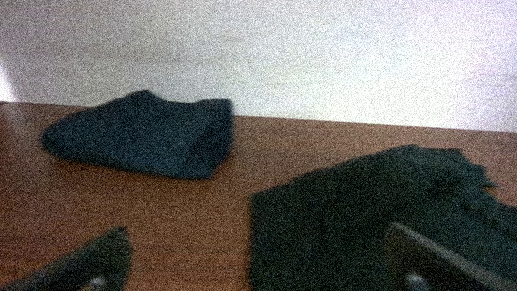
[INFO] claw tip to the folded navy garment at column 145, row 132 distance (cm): 38.1
